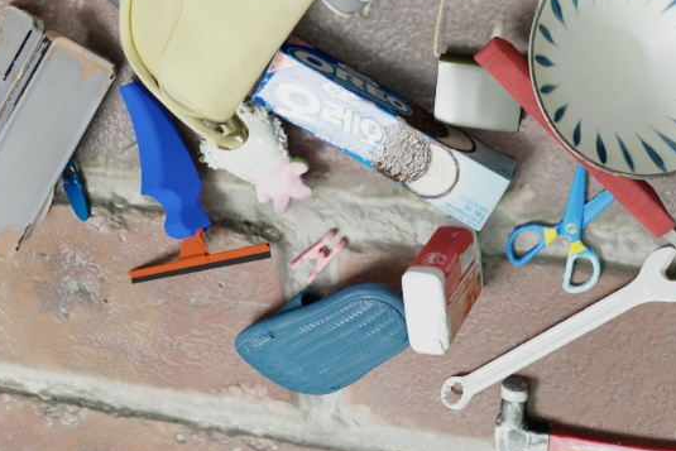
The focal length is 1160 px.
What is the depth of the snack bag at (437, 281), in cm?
99.5
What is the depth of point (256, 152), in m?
1.026
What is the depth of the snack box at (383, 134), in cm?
98.9
